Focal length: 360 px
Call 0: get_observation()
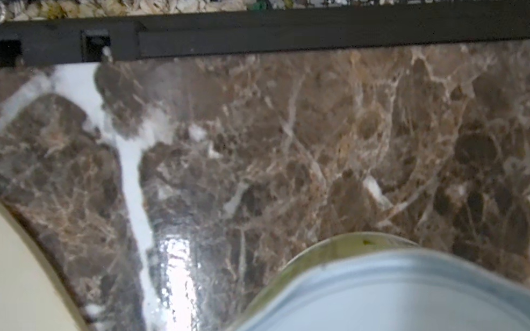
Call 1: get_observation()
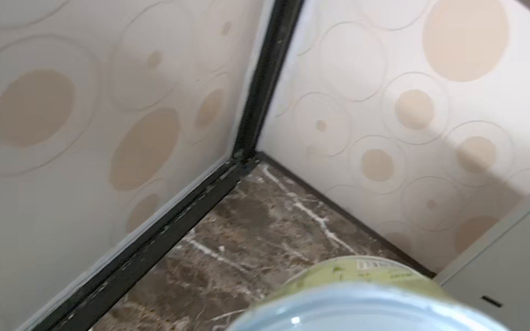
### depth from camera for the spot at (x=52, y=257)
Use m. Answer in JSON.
{"estimate_m": 0.422}

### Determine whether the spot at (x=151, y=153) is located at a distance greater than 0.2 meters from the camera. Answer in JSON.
{"estimate": true}

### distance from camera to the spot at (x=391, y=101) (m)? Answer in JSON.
{"estimate_m": 0.517}

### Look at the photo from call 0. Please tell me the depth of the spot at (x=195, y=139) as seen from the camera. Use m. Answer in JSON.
{"estimate_m": 0.120}

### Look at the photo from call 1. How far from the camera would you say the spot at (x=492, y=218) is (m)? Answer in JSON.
{"estimate_m": 0.507}

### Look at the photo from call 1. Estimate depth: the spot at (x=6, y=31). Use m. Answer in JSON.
{"estimate_m": 0.262}

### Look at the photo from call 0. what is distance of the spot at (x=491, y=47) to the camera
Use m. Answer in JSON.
{"estimate_m": 0.106}

